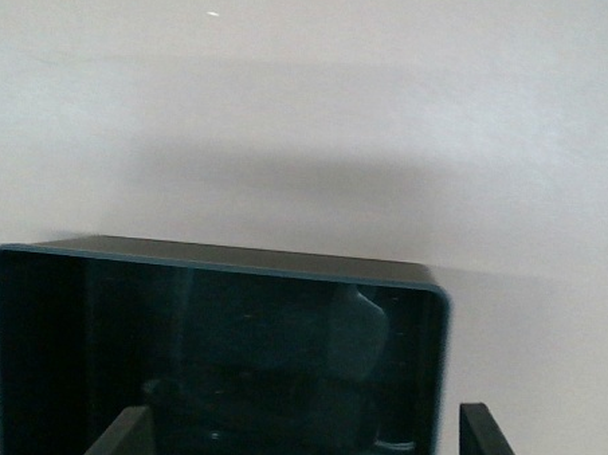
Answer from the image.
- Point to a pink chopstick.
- No pink chopstick in this image.
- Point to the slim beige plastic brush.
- No slim beige plastic brush in view.
